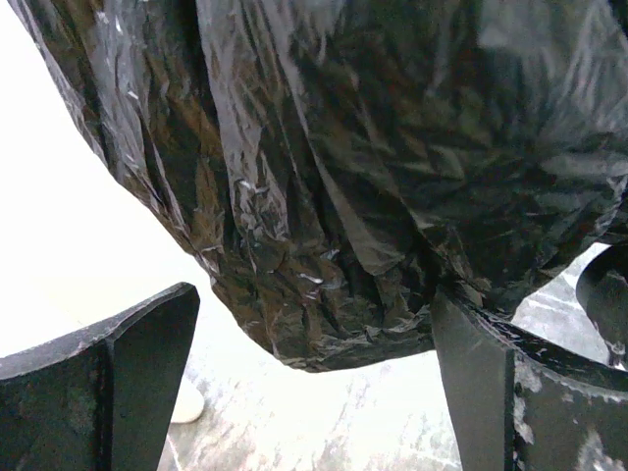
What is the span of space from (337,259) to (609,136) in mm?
70

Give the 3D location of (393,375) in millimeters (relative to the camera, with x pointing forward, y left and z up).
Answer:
(382, -73, -127)

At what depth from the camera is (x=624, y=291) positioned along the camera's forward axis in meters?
0.204

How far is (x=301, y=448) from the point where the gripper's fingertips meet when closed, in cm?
27.1

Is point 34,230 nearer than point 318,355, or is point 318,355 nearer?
point 318,355

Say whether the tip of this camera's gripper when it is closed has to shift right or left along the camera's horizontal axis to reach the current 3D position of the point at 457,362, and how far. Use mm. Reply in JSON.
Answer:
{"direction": "right", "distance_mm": 40}

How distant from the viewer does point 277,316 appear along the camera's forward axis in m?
0.145

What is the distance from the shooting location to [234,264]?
134 mm

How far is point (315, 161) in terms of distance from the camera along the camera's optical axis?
0.318 ft

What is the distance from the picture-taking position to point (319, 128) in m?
0.089

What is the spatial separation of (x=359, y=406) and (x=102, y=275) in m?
0.547

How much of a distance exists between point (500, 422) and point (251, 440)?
354 millimetres

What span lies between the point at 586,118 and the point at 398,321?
7.9 cm

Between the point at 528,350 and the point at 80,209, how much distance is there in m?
0.753

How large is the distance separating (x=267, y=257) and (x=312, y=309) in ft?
0.083

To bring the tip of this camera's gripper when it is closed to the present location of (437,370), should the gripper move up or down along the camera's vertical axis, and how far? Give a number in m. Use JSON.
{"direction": "down", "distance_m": 0.101}

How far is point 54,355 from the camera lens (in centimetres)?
8.3

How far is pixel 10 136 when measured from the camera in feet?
2.055

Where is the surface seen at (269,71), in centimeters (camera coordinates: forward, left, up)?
(8.8, 0.9, 3.4)

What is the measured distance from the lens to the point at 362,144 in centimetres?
9.0

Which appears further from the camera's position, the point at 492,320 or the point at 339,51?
the point at 492,320

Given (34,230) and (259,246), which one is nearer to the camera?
(259,246)

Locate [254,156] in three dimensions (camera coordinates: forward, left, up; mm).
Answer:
(103, 14, 19)

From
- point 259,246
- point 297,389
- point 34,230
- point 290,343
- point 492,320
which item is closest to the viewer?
point 492,320

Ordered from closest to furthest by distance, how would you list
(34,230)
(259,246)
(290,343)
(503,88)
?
(503,88), (259,246), (290,343), (34,230)

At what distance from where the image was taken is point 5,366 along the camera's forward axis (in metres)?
0.076

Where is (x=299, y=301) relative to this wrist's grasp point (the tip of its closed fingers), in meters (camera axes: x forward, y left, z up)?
(-0.013, 0.004, -0.003)
